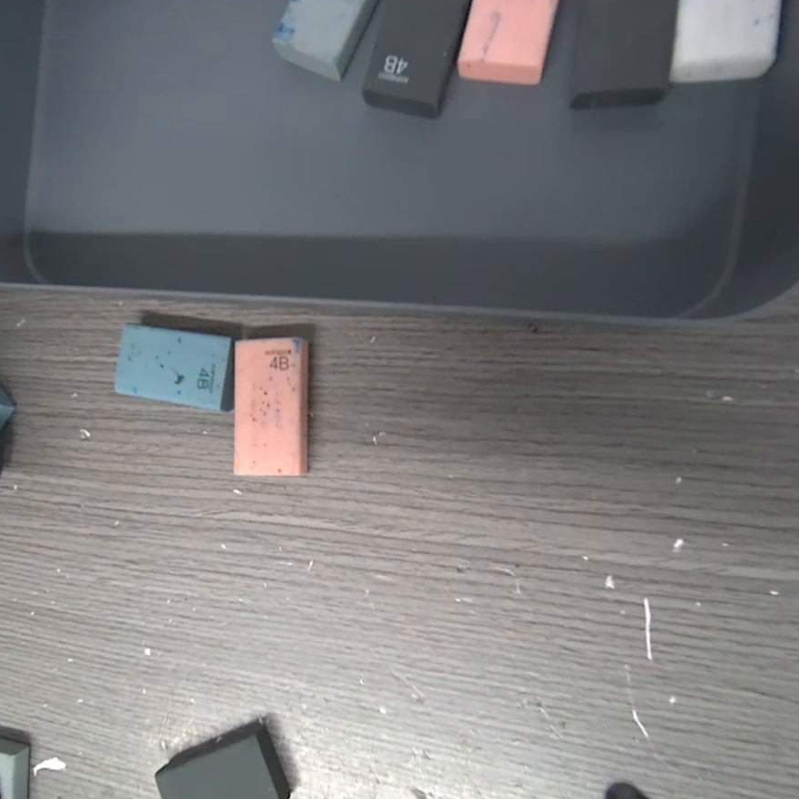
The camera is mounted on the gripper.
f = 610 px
[request] What 3D move in camera directions (left/right, up/down, forward/back) takes the dark grey eraser at (x=222, y=783) to the position of the blue eraser at (x=172, y=367)?
[reply] Left by 2 cm / up by 14 cm / forward by 1 cm
[request] To place the blue eraser at (x=172, y=367) at the dark grey storage box at (x=413, y=198), which direction across the image would it travel, left or right?
[reply] Right
[request] Is the pink eraser at (x=270, y=406) under 4 cm wide?
[reply] Yes
[request] In terms of the image's left and right, which way does the dark grey storage box at (x=413, y=198) go to reach the pink eraser at (x=270, y=406)?
[reply] Left
[request] Vertically in the image, from the dark grey storage box at (x=413, y=198) to the dark grey eraser at (x=222, y=783): up or down?
[reply] Down
